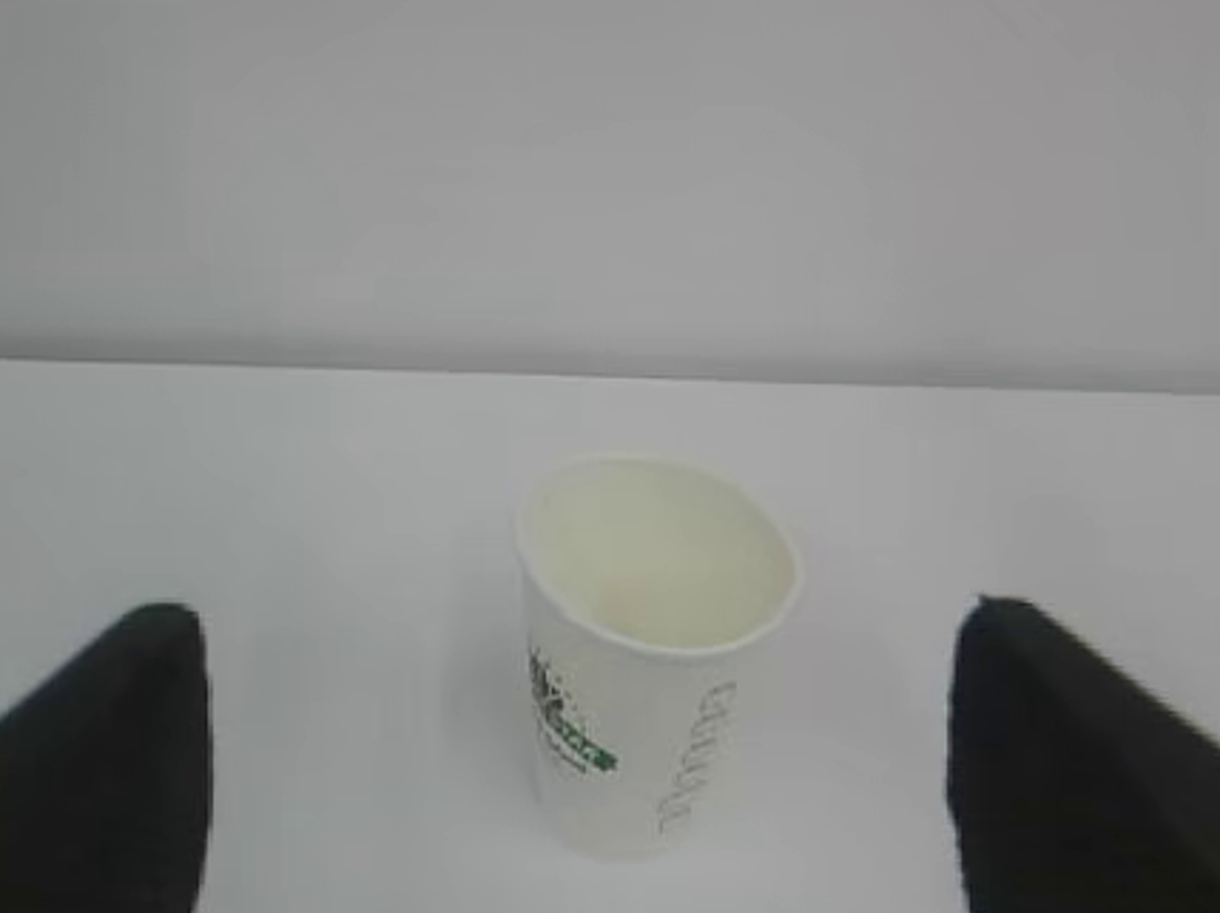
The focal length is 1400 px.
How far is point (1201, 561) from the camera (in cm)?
61.1
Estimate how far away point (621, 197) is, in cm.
66.8
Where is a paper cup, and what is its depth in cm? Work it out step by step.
Position in the image: (658, 575)
Opposite edges: (650, 457), (685, 831)
Size in the image = sqrt((685 - 650)^2 + (831 - 457)^2) = 376 px
Actual size: about 12.4 cm
Depth = focal length * actual size / size in the image = 1400 * 12.4 / 376 = 46.2 cm
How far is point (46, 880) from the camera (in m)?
0.087
